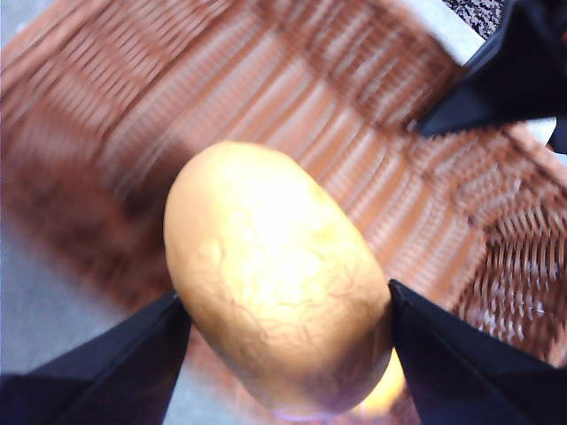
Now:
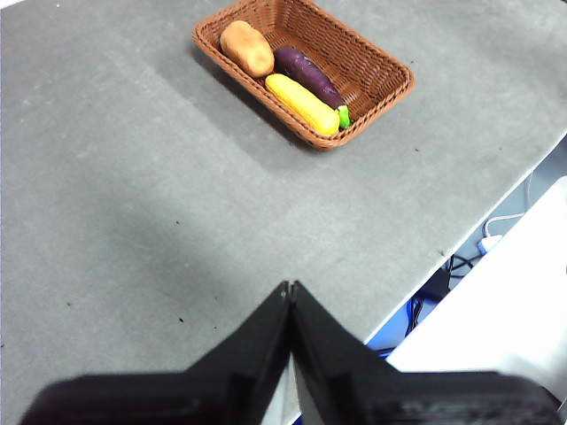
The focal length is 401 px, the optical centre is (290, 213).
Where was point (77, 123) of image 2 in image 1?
out of view
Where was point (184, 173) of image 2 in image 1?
out of view
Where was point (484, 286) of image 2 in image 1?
out of view
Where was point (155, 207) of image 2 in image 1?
out of view
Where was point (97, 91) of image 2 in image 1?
out of view
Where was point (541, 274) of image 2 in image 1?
out of view
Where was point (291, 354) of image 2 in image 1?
on the gripper
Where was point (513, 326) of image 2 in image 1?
out of view
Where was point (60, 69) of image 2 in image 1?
out of view
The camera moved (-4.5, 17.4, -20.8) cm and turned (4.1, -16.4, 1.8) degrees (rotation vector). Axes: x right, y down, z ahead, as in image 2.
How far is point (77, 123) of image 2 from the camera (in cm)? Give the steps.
Match in image 1: out of view, so can't triangulate
Estimated depth: about 55.7 cm
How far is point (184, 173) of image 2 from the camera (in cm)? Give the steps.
Match in image 1: out of view, so can't triangulate
Estimated depth: about 52.8 cm
